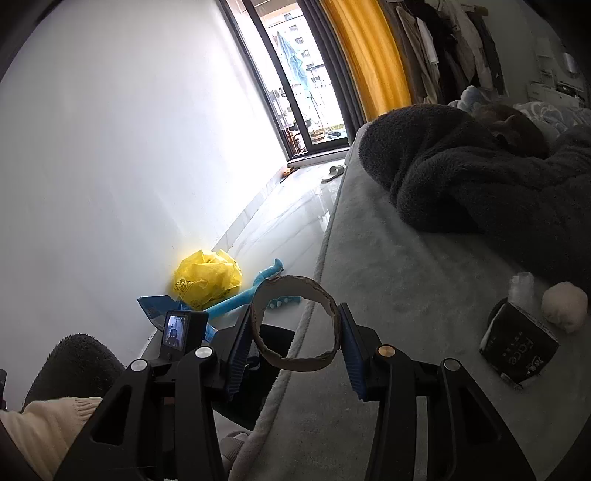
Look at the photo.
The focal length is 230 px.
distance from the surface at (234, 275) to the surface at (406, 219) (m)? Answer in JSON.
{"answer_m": 0.873}
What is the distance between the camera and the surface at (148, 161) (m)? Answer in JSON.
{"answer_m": 0.893}
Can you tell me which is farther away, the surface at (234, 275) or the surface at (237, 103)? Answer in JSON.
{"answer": "surface at (237, 103)"}
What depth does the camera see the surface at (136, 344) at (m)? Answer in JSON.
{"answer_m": 0.781}
